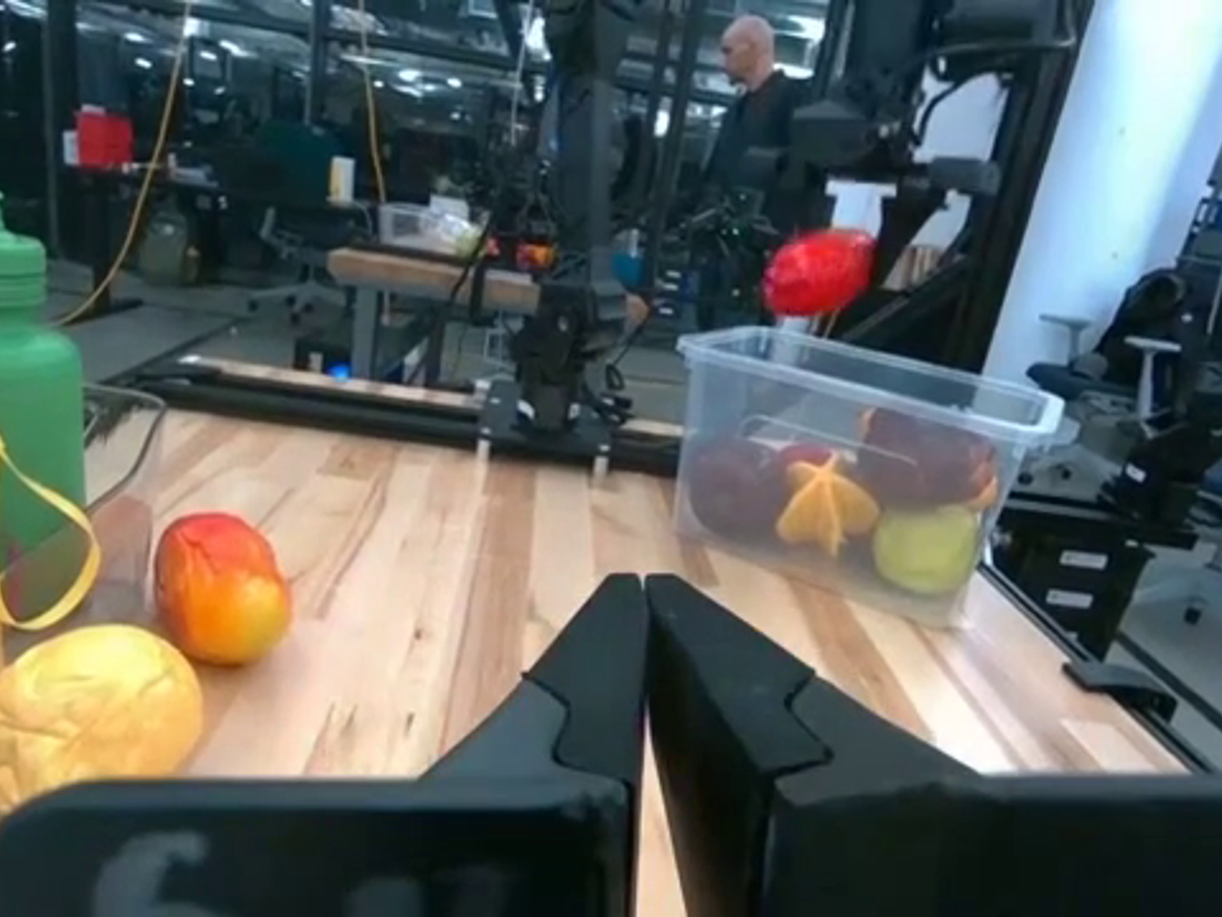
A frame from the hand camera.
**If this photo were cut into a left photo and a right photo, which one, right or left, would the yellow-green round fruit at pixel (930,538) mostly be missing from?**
left

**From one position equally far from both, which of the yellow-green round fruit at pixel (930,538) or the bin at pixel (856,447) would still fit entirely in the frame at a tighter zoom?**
the yellow-green round fruit

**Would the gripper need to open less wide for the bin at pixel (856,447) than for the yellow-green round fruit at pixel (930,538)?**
no

